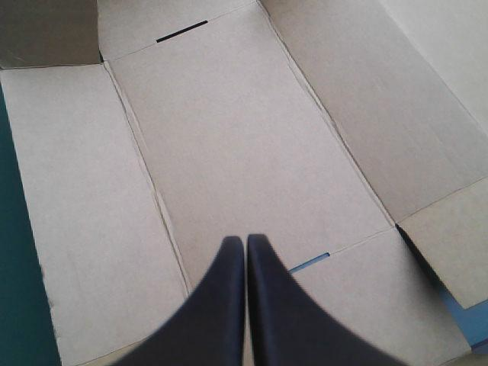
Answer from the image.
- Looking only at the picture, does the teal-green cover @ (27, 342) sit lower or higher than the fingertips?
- lower
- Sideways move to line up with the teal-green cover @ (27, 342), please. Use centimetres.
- 16.9 centimetres to the left
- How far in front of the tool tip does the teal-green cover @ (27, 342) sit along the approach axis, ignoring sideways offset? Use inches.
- 5.2 inches
